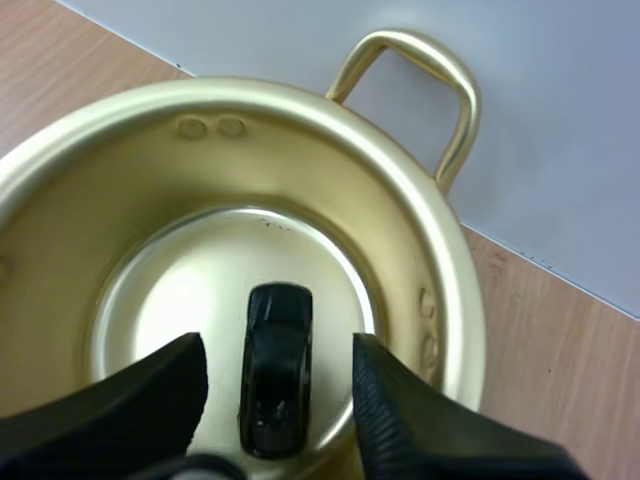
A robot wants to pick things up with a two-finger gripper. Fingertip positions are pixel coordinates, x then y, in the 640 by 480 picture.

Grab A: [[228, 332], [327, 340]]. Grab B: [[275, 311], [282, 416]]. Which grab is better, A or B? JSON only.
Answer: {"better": "A", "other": "too_narrow"}

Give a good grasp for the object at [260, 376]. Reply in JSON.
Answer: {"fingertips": [[218, 372], [334, 374]]}

